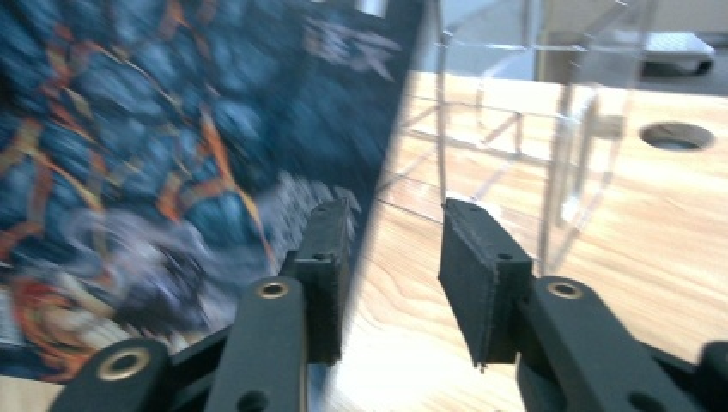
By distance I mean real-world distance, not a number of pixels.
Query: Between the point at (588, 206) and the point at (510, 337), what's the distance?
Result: About 25 cm.
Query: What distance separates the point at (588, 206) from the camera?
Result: About 28 cm.
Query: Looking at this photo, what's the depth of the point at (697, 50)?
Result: About 143 cm.
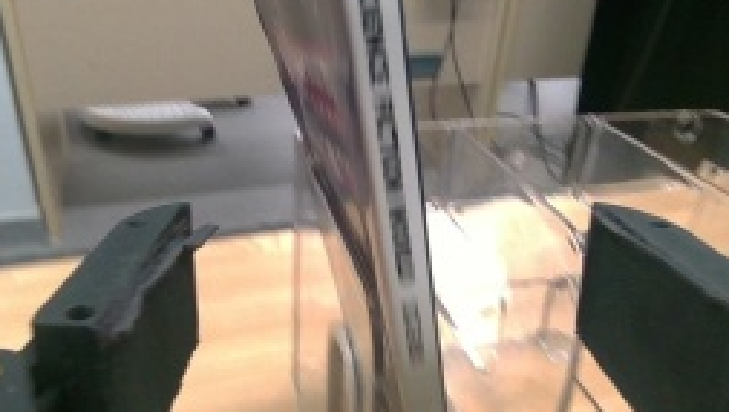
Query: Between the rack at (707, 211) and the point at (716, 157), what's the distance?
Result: About 3 cm.
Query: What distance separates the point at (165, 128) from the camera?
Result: About 187 cm.
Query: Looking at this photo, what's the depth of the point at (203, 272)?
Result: About 42 cm.
